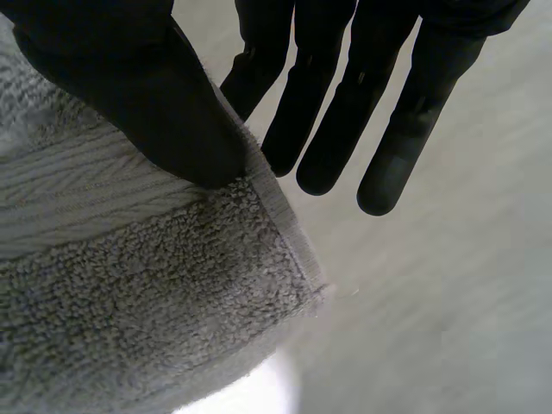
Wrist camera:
Input: At what distance from the camera does pixel (380,289) appear? No need to be exact.
Output: around 0.58 meters
Input: What's the depth to pixel (378,342)? No need to be exact.
Output: around 0.59 meters
Input: Guess how far pixel (530,99) is from the lens. No need to be exact.
Output: around 0.49 meters
